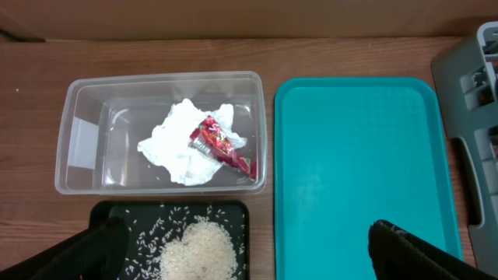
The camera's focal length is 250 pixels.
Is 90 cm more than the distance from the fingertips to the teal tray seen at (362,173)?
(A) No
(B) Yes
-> (B)
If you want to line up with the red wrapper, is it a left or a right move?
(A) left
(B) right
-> (A)
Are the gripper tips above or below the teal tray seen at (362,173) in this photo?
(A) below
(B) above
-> (A)
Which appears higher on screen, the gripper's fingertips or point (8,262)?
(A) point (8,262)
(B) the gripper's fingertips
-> (B)
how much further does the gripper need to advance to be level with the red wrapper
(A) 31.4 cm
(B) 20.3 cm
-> (A)
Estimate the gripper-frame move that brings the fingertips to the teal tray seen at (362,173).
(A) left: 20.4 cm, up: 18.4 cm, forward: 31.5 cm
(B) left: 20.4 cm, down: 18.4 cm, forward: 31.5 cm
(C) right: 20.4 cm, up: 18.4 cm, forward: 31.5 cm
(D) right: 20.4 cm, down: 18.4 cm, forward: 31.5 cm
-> (D)
